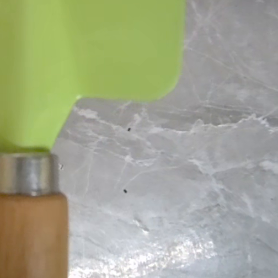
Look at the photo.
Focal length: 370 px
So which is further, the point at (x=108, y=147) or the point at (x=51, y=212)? The point at (x=108, y=147).
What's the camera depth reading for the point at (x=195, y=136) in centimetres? 24.1 centimeters.
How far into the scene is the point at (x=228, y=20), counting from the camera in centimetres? 24.8 centimeters.
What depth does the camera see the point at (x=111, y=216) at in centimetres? 22.2 centimeters.
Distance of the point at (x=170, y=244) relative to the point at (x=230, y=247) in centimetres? 3.7 centimeters.
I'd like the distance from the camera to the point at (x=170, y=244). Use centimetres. 23.6 centimeters.
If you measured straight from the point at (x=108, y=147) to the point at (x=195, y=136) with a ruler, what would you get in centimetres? 5.3 centimeters.
